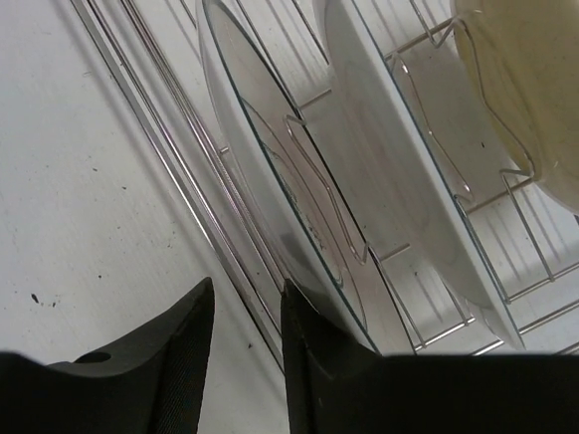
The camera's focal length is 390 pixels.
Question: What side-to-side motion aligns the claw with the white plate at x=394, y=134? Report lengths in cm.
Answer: Right 4.0 cm.

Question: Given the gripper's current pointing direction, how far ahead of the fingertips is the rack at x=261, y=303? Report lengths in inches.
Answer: 2.4 in.

